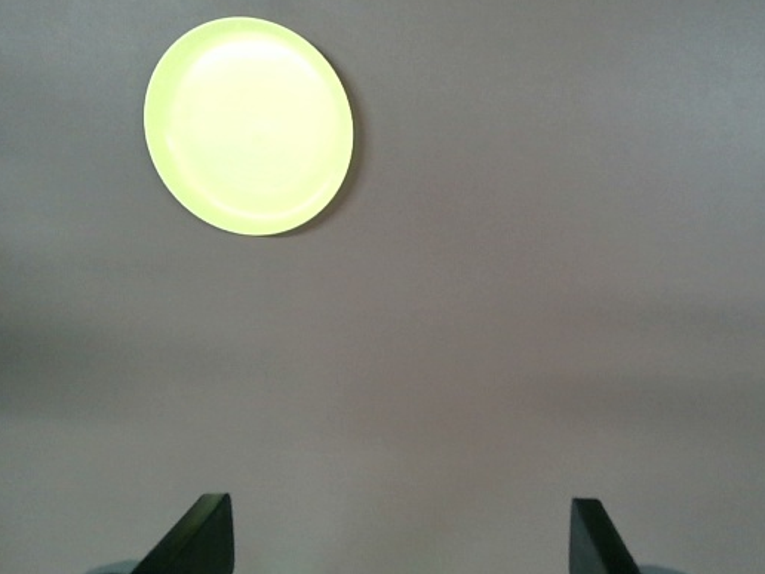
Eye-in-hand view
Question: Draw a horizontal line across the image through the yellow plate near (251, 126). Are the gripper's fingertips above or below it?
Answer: The gripper's fingertips appear below the yellow plate near (251, 126) in the image.

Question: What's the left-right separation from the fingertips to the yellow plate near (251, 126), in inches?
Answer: My estimate is 6.3 in to the left.

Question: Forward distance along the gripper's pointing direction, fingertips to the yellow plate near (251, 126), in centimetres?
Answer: 37.4 cm along the approach axis.

